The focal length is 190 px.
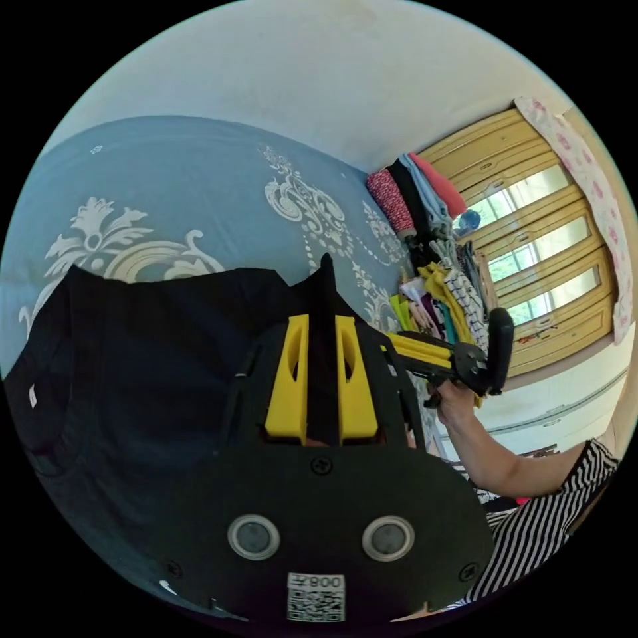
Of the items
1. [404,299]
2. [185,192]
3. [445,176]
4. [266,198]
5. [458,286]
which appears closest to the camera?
[185,192]

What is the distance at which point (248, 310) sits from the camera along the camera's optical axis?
0.192m

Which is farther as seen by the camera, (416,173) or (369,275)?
(416,173)

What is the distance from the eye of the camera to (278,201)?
0.289 m

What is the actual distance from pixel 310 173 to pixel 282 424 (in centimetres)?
58.6

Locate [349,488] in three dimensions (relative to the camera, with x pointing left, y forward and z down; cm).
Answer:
(-0.8, 4.1, 4.7)

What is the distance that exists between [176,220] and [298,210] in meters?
0.230

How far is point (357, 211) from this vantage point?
54.5cm

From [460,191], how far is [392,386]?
140.0 centimetres

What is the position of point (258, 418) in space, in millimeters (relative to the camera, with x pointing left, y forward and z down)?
(24, 63, 36)

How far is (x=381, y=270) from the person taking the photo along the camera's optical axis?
1.593 ft

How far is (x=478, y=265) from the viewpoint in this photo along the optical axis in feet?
1.983

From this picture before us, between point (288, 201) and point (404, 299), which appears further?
point (404, 299)

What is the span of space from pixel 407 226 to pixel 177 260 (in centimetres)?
86.5

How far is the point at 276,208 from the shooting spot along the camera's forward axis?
28.1 cm

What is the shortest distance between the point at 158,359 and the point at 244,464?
139mm

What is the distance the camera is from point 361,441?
6.2cm

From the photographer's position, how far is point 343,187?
0.550 m

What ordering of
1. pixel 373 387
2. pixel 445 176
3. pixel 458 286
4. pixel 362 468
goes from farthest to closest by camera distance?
pixel 445 176 > pixel 458 286 > pixel 373 387 > pixel 362 468

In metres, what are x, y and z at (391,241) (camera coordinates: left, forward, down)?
(-0.275, 0.668, -0.330)

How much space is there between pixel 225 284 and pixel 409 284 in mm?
467

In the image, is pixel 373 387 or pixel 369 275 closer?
pixel 373 387

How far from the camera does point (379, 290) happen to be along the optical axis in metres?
0.428
